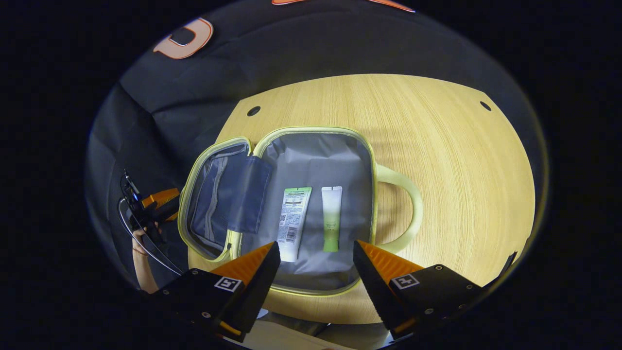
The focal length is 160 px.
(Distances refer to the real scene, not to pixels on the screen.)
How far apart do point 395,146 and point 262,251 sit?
0.304 m

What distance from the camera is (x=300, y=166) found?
0.311m

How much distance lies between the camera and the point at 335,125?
0.346 m

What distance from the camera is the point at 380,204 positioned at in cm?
24.6

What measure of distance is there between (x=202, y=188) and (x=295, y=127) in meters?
0.293

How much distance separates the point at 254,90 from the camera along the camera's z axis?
49.8 cm

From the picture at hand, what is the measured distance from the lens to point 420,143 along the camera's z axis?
262 mm

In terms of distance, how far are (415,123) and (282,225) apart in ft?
1.224

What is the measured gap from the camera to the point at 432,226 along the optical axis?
19.8 centimetres

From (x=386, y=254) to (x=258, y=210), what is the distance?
0.229 meters

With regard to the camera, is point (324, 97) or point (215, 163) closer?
point (215, 163)

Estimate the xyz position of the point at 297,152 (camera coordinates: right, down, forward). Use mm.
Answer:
(-30, -62, 318)

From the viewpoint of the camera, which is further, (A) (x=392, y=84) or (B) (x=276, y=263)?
(A) (x=392, y=84)

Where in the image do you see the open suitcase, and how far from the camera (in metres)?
(311, 287), 0.195 metres

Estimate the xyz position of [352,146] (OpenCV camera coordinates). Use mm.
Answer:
(71, -65, 260)

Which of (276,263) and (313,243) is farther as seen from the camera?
(313,243)

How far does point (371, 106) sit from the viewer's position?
33.8cm

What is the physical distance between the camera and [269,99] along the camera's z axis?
1.605ft
